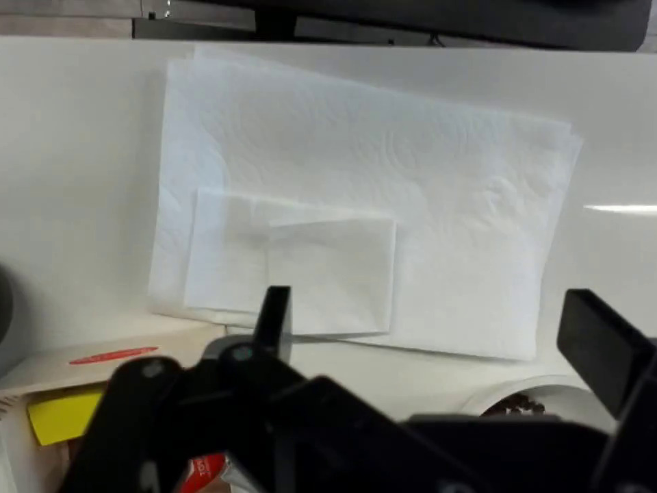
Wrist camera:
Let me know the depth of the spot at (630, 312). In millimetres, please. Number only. 399
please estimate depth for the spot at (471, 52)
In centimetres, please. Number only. 34.9
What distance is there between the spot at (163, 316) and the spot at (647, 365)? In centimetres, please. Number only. 30.6
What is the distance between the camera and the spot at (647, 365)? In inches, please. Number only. 4.5
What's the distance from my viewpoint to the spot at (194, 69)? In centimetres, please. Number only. 32.6
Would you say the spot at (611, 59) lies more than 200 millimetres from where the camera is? Yes.
